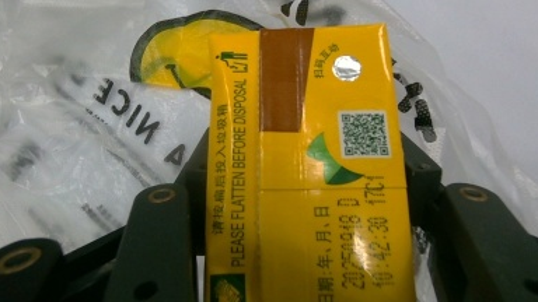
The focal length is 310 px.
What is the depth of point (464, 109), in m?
0.167
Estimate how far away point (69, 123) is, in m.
0.176
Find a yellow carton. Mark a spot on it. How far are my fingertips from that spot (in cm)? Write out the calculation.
Where the fingertips would meet: at (306, 151), depth ≈ 11.2 cm
Yellow carton: at (308, 228), depth ≈ 6.5 cm
Ahead = object depth - fingertip depth = 6.5 - 11.2 = -4.7 cm
Right of the fingertips ≈ -0.3 cm
Down from the fingertips ≈ 1.4 cm
Distance = √(ahead² + right² + down²) = √((-4.7)² + (-0.3)² + 1.4²) = 4.9 cm
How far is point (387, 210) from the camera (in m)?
0.067
